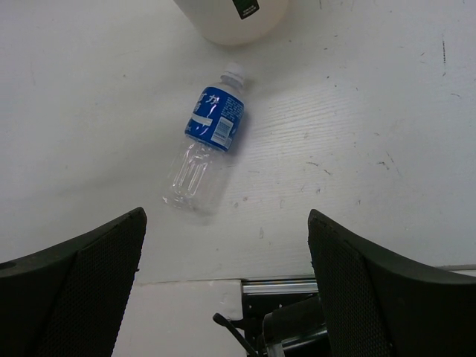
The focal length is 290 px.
[request] Give the along-axis distance from the fingertip plane to the white cap.
[reply] To be level with the white cap, the gripper must still advance 28.0 cm.
[request] Along the gripper's forward direction, how far do the fingertips have left to the blue-labelled bottle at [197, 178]?
[reply] Along the gripper's pointing direction, the blue-labelled bottle lies ahead of the fingertips by 19.6 cm.
[request] For the blue-labelled bottle, what's the left/right correction for the gripper?
[reply] To be in line with the blue-labelled bottle, the fingertips should slide 5.5 cm left.
